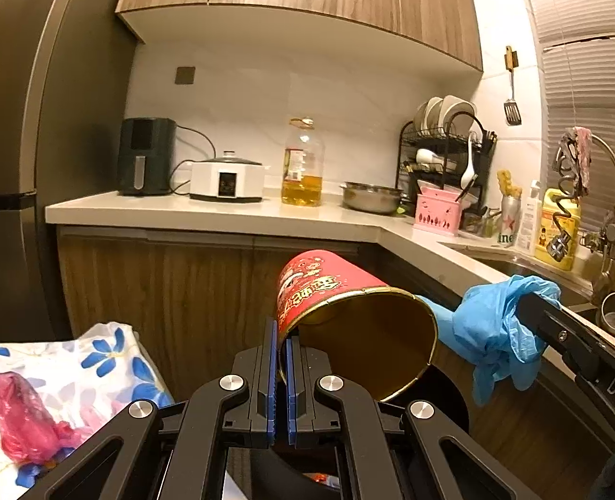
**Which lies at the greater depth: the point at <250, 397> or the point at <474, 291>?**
The point at <474, 291> is more distant.

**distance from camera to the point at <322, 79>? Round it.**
118 cm or so.

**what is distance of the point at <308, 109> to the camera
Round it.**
Estimated at 121 cm.

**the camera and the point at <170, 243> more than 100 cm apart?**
No.

